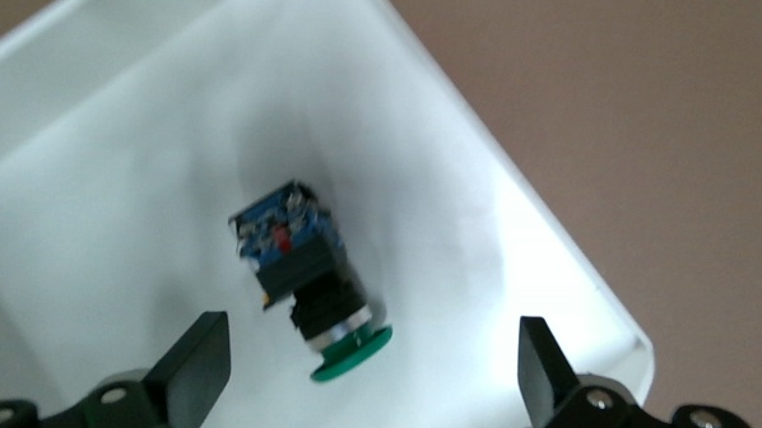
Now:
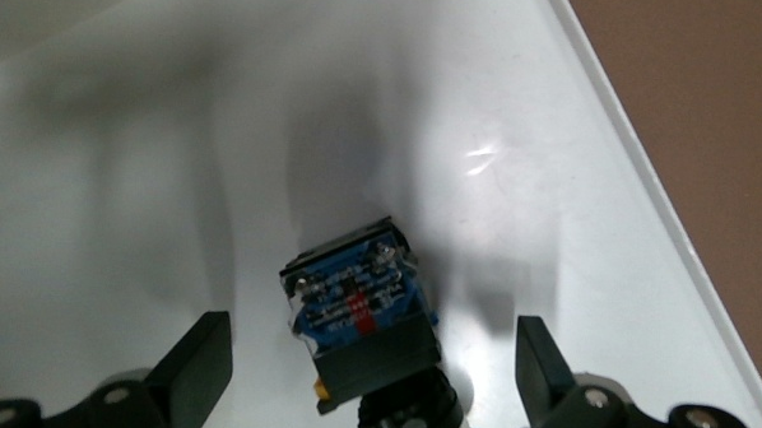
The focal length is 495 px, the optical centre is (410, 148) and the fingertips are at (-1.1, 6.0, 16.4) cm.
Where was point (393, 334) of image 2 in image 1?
[303, 250]
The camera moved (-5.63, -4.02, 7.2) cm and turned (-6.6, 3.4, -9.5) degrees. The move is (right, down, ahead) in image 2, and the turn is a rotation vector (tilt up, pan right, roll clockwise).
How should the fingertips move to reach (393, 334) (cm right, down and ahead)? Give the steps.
In image 1: (303, 250)
Lens distortion: small
Without the rotation = (303, 250) rotated by (6.6, -3.4, 9.5) degrees = (263, 172)
Disparity in y = 172 − 334 = -162 px
Pixels from centre = 172 − 148 = 24 px
Depth = (focal length × move down − pixels from centre × move ahead) ÷ disparity = (495 × (-4.02) − 24 × 7.2) ÷ (-162) = (-1989.9 − 172.8) ÷ (-162) = -2162.7 ÷ (-162) = 13.3 cm
Right of the camera = (x − centre x) × depth ÷ focal length = (393 − 410) × 13.3 ÷ 495 = -0.5 cm
Down from the camera = (y − centre y) × depth ÷ focal length = (334 − 148) × 13.3 ÷ 495 = 5.0 cm
Offset = (right, down, depth) − fingertips = (-0.5, 5.0, 13.3) − (-1.1, 6.0, 16.4) = (0.6, -1.0, -3.1) cm
Would the fingertips close on that exact spot? maybe
